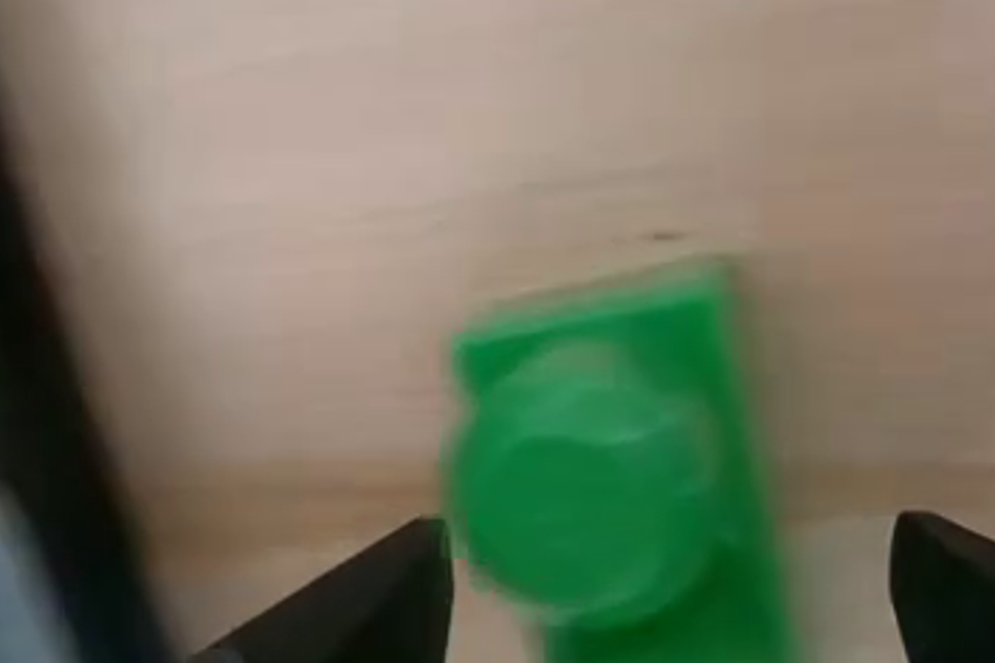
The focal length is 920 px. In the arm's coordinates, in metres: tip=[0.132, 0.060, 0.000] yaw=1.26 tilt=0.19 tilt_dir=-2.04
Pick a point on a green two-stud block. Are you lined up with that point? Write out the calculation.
Green two-stud block: pixel (624, 602)
Spot straight below the gripper: (672, 557)
Gap right in the image ≈ -0.003 m
Gap up in the image ≈ 0.005 m (measured in the arm's xy plane; from this camera angle, the point appears below the landing spot)
Image right, in the arm's axes = (cos(yaw), sin(yaw)) = (cos(1.26), sin(1.26)) = (0.306, 0.952)
Image up, in the arm's axes = (-sin(yaw), cos(yaw)) = (-0.952, 0.306)
Move = gap right · image right + gap up · image up = -0.003 · (0.306, 0.952) + 0.005 · (-0.952, 0.306) = (-0.006, -0.001) m
Target = tip + move = (0.132, 0.060) + (-0.006, -0.001) = (0.126, 0.059) m
Distance to move = √((-0.006)² + (-0.001)²) = 0.006 m
Lined up (within 0.02 m)? 0.006 < 0.02, so yes
